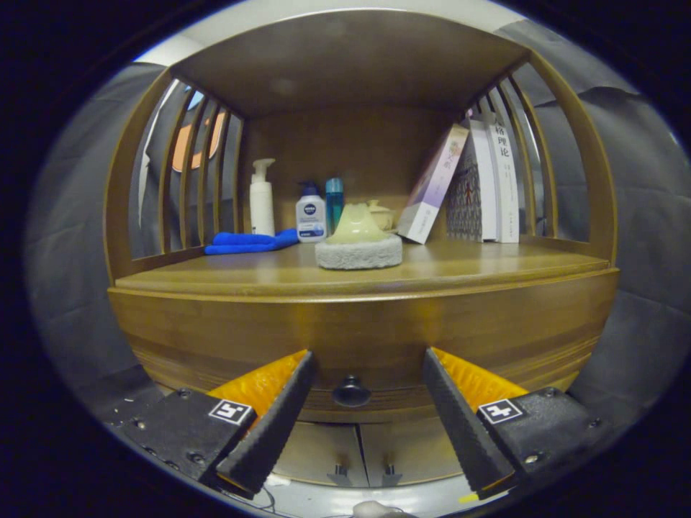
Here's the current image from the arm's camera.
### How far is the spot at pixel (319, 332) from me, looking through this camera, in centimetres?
13.8 centimetres

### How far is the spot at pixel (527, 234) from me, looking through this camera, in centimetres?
27.3 centimetres

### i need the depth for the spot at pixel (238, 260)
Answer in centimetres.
27.1 centimetres

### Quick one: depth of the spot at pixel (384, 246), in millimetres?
186 millimetres

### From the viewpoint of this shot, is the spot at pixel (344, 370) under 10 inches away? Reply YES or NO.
YES

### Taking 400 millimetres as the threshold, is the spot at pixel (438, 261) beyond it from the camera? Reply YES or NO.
NO

